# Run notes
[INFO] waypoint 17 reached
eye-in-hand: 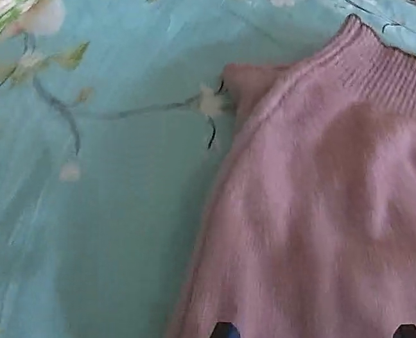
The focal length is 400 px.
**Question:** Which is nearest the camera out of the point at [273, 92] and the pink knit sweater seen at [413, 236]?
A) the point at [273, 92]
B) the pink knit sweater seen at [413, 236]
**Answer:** B

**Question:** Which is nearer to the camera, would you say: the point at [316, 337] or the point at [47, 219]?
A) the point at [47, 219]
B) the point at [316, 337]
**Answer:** B

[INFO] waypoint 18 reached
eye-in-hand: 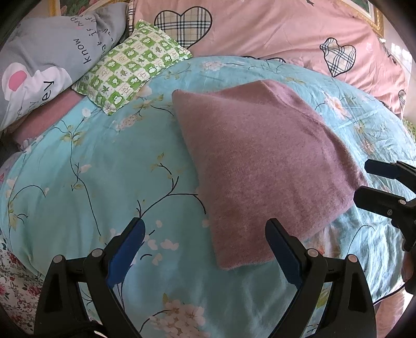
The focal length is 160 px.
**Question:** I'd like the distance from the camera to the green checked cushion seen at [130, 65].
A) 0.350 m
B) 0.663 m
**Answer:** A

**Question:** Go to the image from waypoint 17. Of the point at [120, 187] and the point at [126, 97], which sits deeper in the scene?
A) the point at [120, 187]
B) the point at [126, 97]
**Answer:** B

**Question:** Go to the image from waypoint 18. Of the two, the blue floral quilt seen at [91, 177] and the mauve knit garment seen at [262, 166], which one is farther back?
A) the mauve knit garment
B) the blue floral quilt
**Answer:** B

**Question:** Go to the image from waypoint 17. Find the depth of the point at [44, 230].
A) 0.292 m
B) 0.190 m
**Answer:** B

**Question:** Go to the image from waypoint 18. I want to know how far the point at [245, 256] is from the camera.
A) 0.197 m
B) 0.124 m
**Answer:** B

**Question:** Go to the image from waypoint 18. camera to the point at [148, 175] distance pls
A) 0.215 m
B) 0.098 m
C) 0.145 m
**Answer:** A

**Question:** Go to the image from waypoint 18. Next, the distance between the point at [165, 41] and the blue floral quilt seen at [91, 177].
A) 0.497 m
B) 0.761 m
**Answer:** A

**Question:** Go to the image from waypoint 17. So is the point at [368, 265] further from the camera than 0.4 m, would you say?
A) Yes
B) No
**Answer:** B

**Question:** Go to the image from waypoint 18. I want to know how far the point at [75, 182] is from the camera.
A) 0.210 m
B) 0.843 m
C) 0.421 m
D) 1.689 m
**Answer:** A

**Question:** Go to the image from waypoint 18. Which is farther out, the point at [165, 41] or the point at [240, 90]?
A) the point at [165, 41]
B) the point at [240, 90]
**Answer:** A

